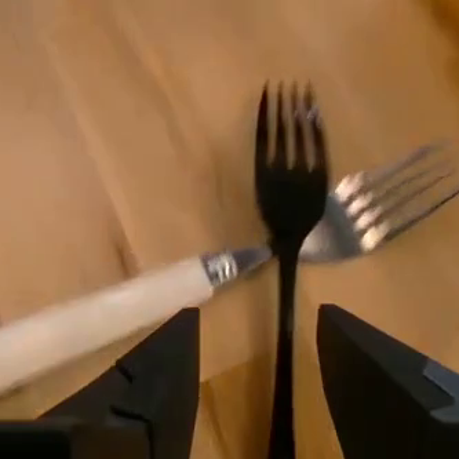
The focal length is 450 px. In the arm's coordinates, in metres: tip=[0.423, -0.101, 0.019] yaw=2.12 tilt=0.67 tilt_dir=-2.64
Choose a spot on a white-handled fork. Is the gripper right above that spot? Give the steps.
White-handled fork: pixel (73, 331)
Going straight down, the gripper lands at: (250, 336)
Offset right in the image ~ -0.051 m
Offset up in the image ~ 0.001 m
Image right, in the arm's axes = (cos(yaw), sin(yaw)) = (cos(2.12), sin(2.12)) = (-0.522, 0.853)
Image up, in the arm's axes = (-sin(yaw), cos(yaw)) = (-0.853, -0.522)
Move = offset right * image right + offset up * image up = -0.051 * (-0.522, 0.853) + 0.001 * (-0.853, -0.522) = (0.026, -0.044) m
New position = tip + move = (0.423, -0.101) + (0.026, -0.044) = (0.449, -0.145) m
Length of the move = sqrt(0.026**2 + (-0.044)**2) = 0.051 m
Lined up (within 0.02 m)? 0.051 >= 0.02, so no
